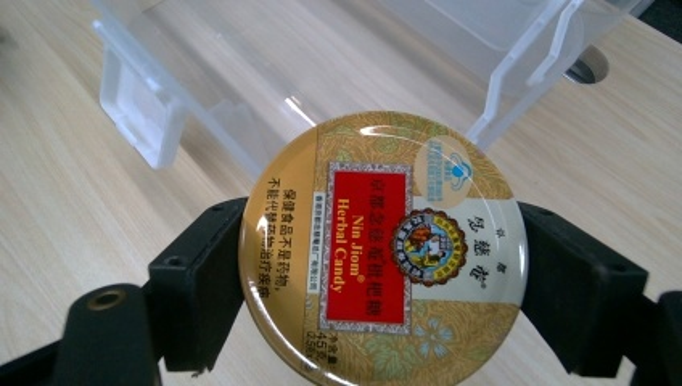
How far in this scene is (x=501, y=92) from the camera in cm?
16.5

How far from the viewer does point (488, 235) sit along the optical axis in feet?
0.239

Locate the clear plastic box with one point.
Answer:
[240,73]

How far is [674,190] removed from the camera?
0.869 ft

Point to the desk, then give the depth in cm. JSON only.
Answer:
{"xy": [65, 200], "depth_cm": 25.4}

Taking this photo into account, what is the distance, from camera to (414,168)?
0.252 ft

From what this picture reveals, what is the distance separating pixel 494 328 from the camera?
0.225ft

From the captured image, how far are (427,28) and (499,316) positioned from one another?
0.311 m

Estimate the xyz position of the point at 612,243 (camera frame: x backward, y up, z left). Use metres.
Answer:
(-0.248, -0.037, -0.194)

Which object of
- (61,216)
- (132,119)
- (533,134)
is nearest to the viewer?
(132,119)

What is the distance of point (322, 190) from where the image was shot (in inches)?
3.00

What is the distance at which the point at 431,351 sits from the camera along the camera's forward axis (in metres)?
0.068

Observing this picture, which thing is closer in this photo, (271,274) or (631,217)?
(271,274)

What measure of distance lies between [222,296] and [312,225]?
0.024 m

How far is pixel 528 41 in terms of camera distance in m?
0.154

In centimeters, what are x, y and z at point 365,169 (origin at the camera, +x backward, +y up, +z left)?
(-7.7, 0.5, -0.6)

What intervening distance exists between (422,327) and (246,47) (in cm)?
30.3

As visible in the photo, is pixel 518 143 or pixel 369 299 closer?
pixel 369 299
